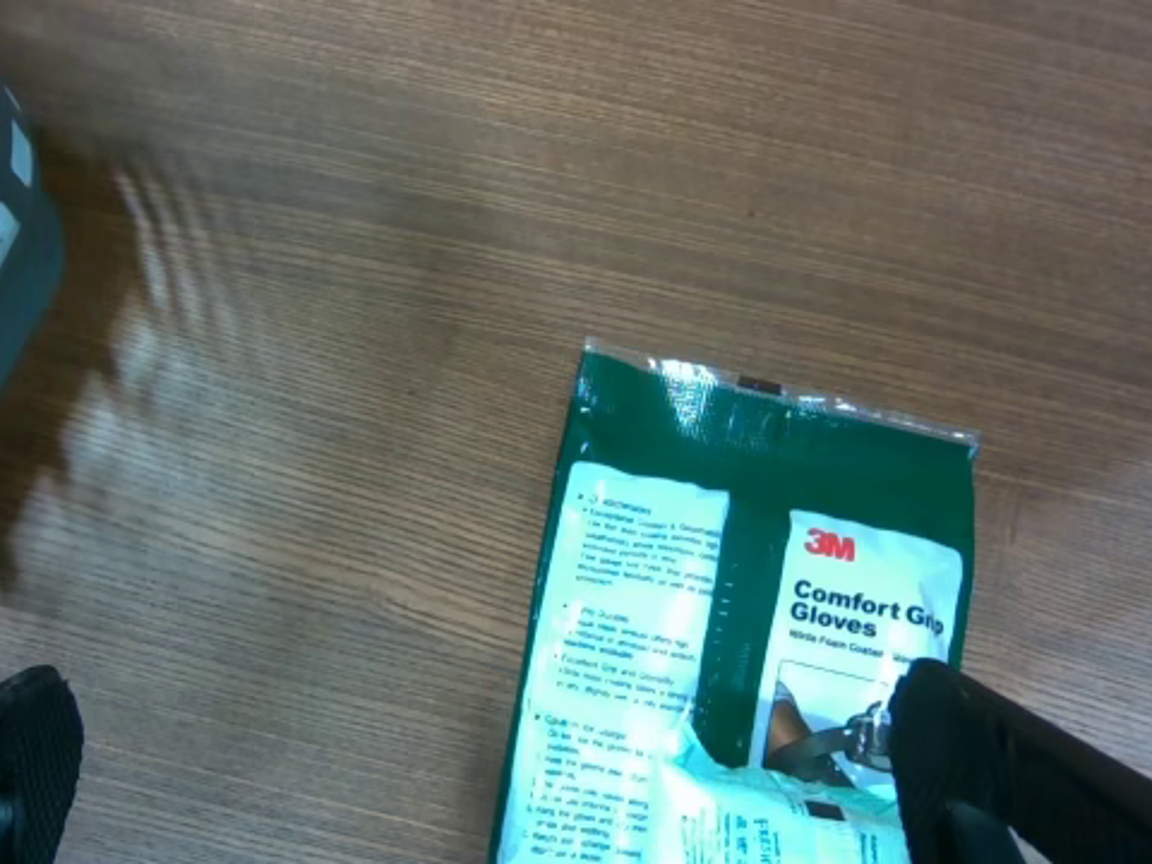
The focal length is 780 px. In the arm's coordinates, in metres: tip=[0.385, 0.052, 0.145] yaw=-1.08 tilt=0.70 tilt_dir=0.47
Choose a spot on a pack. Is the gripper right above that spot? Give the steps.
Pack: at (759, 553)
Where the gripper would land: (474, 660)
Error right in the image ≈ 0.089 m
Error up in the image ≈ 0.034 m
Image right, in the arm's axes = (cos(yaw), sin(yaw)) = (cos(-1.08), sin(-1.08)) = (0.471, -0.882)
Image up, in the arm's axes = (-sin(yaw), cos(yaw)) = (0.882, 0.471)
Move = error right · image right + error up · image up = 0.089 · (0.471, -0.882) + 0.034 · (0.882, 0.471) = (0.072, -0.062) m
New position = tip + move = (0.385, 0.052) + (0.072, -0.062) = (0.457, -0.010) m
Distance to move = √(0.072² + (-0.062)²) = 0.095 m
Lined up (within 0.02 m)? 0.095 ≥ 0.02, so no
